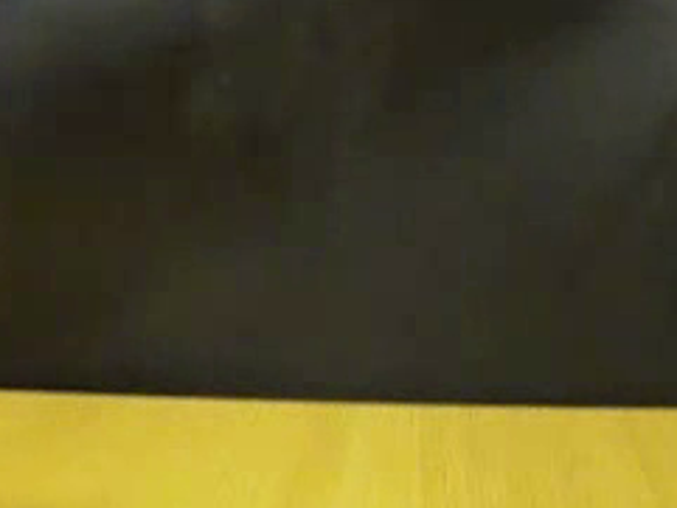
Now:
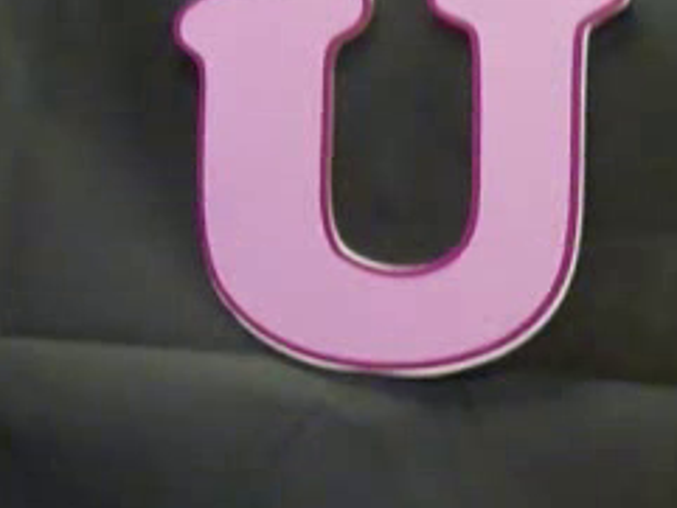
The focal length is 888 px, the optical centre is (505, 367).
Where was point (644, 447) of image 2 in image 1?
[80, 25]
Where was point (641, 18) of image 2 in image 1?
out of view
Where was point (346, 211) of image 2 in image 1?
out of view
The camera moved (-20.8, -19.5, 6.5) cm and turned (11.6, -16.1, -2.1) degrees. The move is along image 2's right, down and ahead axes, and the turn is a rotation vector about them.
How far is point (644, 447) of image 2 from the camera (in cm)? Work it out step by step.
In image 1: (80, 25)
Lens distortion: too large to triangulate
Estimated depth: about 53.2 cm
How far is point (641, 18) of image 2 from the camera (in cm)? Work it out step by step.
In image 1: out of view, so can't triangulate
Estimated depth: about 48.3 cm
